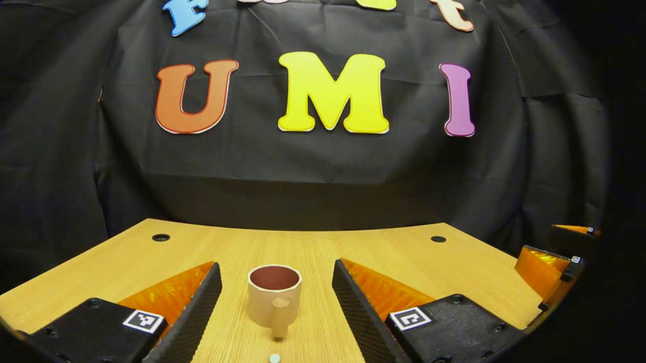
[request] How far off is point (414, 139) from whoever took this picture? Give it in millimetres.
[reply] About 683 millimetres
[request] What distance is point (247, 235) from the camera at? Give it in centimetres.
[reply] About 59 centimetres
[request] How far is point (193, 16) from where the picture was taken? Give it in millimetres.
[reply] About 525 millimetres
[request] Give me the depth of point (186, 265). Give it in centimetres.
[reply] About 39 centimetres
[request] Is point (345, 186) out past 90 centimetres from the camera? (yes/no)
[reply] No
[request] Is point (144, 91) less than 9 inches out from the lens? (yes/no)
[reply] No
